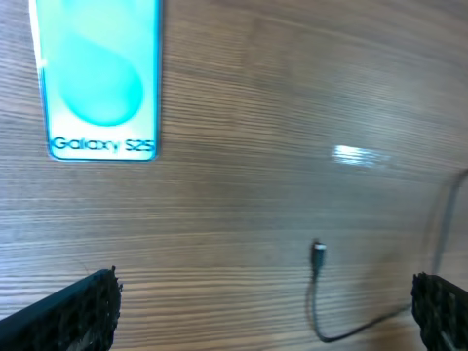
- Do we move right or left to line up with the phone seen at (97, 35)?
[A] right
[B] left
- [B]
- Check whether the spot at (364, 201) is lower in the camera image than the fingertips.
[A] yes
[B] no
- [B]
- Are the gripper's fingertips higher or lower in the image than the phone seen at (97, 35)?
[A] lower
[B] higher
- [A]
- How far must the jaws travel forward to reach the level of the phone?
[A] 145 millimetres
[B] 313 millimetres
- [A]
